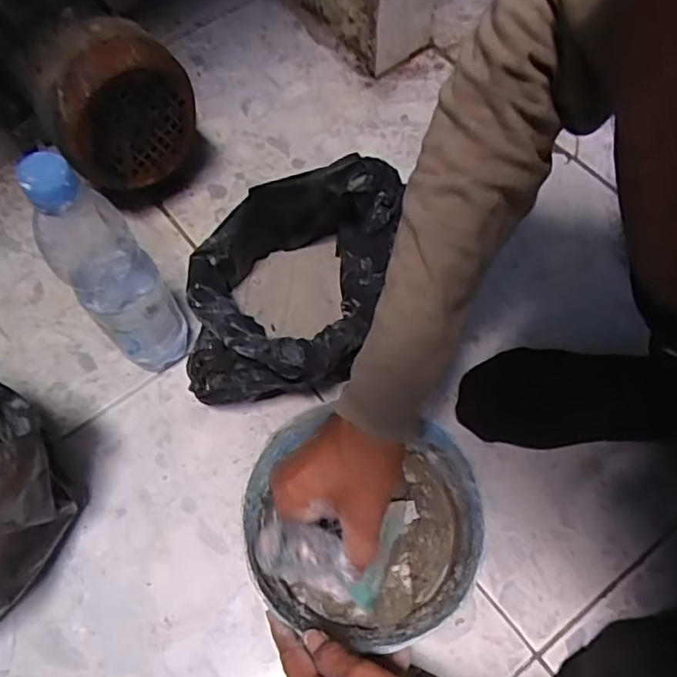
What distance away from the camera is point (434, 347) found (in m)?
0.358

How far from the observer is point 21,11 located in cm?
53.8

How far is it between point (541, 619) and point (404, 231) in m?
0.329

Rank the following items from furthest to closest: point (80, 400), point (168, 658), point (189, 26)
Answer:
point (189, 26), point (80, 400), point (168, 658)

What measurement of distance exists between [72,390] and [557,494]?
46.1 centimetres

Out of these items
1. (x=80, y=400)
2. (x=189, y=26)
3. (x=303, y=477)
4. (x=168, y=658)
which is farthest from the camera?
(x=189, y=26)

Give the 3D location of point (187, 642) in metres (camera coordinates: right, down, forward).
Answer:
(-0.122, 0.249, 0.450)

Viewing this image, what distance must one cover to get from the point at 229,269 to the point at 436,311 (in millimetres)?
254

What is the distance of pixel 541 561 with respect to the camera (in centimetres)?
47.8

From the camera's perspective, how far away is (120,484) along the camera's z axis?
20.26 inches

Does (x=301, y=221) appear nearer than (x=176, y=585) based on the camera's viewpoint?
No

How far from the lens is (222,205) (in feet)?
2.173

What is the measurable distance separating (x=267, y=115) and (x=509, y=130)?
45.6 centimetres

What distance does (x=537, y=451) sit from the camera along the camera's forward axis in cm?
52.0

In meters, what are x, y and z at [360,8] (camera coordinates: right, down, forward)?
(0.024, -0.367, 0.705)

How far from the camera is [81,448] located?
1.753 ft

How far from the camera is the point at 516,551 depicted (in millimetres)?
483

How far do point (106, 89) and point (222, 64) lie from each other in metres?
0.298

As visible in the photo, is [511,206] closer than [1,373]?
Yes

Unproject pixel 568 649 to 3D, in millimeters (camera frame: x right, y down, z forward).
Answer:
(183, 250, 446)

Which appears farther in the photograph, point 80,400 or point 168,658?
point 80,400

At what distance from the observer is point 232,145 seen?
2.312ft

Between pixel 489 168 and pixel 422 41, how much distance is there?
491 mm
